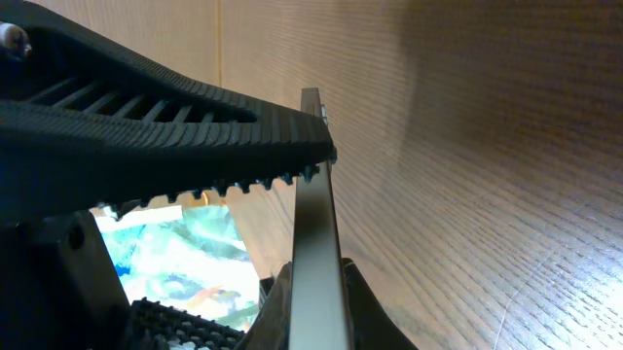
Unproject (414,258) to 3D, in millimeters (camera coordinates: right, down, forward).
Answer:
(65, 52, 194)

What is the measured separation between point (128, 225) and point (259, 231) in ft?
1.346

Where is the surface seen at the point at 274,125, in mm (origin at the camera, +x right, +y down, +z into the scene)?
(-7, -9, 63)

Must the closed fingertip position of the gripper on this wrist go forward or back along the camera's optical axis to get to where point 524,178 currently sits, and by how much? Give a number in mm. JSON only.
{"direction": "forward", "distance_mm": 33}

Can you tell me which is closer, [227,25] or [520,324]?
[520,324]

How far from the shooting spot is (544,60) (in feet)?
0.382

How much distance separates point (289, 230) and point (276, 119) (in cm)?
33.6

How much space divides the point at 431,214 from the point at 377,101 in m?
0.081

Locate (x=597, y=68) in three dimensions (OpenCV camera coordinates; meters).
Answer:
(0.095, -0.035, 0.103)

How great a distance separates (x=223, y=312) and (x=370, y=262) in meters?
0.923

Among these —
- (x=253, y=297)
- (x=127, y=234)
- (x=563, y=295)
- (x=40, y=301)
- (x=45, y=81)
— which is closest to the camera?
(x=45, y=81)

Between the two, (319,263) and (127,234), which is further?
(127,234)

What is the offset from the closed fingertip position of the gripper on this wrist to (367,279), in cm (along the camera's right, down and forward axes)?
(4.6, 4.7, 14.9)

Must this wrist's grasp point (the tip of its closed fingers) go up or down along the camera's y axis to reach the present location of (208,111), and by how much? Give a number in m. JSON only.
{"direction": "up", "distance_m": 0.048}

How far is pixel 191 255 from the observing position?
86.2 centimetres

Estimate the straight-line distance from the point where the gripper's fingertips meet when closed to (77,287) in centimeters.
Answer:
7.4

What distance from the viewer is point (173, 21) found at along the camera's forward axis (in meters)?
0.587

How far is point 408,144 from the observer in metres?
0.187

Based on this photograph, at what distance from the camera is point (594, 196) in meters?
0.108

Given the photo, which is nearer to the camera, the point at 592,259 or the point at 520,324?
the point at 592,259

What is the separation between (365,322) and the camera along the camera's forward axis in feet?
0.202

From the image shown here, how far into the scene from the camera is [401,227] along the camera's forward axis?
0.201 m

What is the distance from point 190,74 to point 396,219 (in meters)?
0.574

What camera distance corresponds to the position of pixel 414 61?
0.576ft

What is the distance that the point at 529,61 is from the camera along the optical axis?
0.121m

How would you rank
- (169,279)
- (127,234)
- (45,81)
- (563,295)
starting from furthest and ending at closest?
(169,279)
(127,234)
(563,295)
(45,81)

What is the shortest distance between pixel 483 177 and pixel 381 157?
7.5cm
